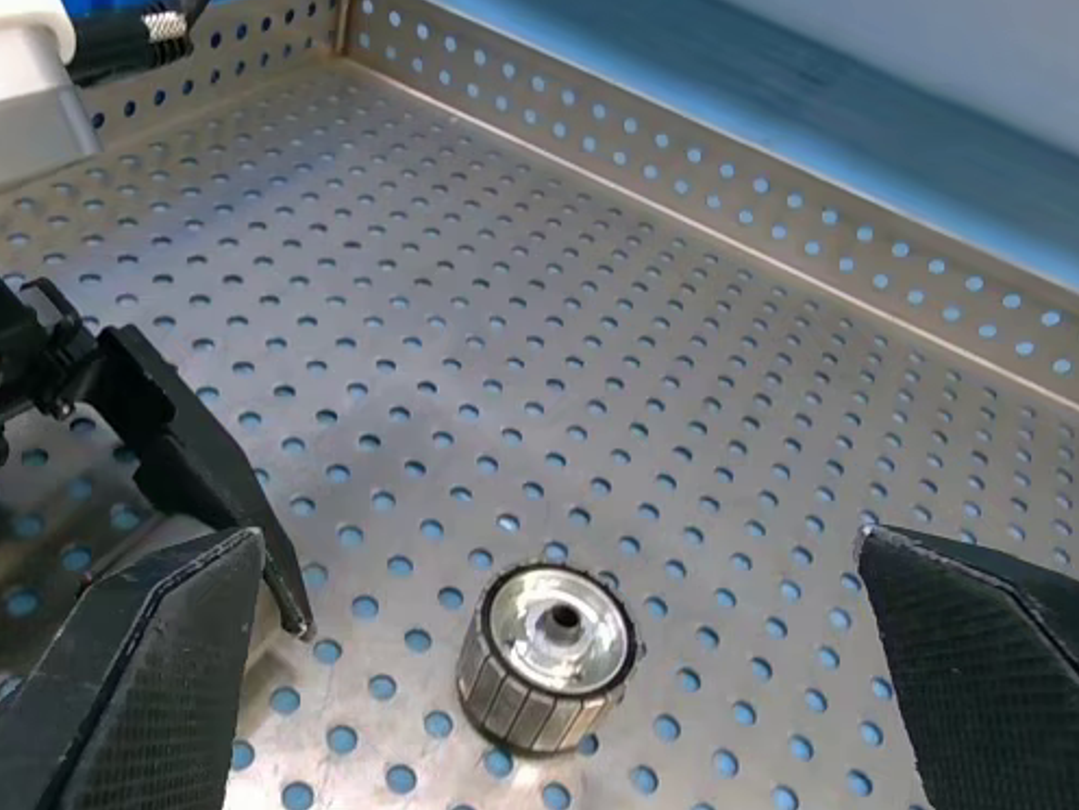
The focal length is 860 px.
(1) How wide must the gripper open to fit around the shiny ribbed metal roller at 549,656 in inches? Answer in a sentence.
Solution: The width across the shiny ribbed metal roller at 549,656 works out to 1.4 inches.
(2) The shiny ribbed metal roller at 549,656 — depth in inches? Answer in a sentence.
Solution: From where the picture was taken, the shiny ribbed metal roller at 549,656 is about 7.1 inches away.
